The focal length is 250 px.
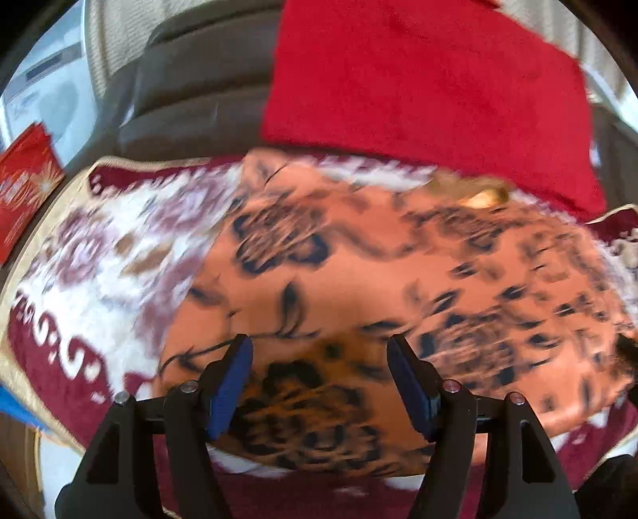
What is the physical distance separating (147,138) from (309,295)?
59.5 cm

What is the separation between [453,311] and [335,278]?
83 mm

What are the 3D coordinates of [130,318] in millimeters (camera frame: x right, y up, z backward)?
(-168, -40, -170)

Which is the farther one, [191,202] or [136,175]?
[136,175]

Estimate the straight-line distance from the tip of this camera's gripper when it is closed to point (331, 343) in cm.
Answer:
0.8

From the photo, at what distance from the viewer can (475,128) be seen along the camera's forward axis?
0.35 metres

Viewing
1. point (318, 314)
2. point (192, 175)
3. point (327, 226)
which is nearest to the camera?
point (318, 314)

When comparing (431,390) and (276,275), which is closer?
(431,390)

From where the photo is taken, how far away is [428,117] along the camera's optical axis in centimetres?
36.5

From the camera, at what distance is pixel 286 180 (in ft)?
0.69

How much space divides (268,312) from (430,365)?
9.2 centimetres

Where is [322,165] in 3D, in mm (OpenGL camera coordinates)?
(6, 156, -329)

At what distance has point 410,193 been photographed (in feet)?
0.83

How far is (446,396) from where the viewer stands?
0.217 ft

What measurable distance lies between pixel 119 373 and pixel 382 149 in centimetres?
49.0

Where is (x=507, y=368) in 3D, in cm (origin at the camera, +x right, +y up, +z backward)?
(11.8, -5.9, -11.1)

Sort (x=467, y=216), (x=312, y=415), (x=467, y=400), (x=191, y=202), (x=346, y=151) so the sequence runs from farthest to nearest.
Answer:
(x=346, y=151) > (x=191, y=202) > (x=467, y=216) > (x=312, y=415) > (x=467, y=400)

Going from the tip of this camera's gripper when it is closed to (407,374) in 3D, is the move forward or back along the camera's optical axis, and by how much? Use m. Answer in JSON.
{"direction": "back", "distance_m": 0.048}

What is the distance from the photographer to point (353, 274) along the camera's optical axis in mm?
158

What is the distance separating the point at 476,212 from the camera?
22.7 centimetres

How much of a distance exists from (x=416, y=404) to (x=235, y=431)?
8.7 centimetres

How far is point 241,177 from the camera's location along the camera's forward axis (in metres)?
0.21

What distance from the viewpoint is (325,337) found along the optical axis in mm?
132

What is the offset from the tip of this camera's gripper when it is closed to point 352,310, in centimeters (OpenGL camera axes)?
(2.0, 1.3, -1.3)

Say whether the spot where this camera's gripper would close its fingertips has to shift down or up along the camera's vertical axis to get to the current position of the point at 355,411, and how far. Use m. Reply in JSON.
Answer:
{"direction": "down", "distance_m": 0.034}

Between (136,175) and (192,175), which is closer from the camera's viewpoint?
(192,175)

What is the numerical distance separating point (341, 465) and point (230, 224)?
7.18 inches
